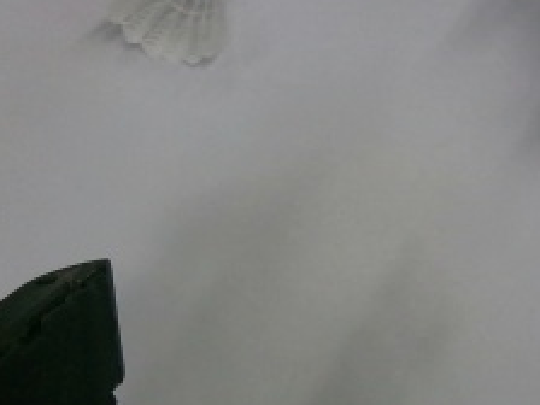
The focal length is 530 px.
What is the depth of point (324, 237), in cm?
24.0
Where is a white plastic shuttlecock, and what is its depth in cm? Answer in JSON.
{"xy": [167, 8], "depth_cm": 28.7}
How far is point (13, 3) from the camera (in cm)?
28.1
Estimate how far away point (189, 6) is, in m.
0.290
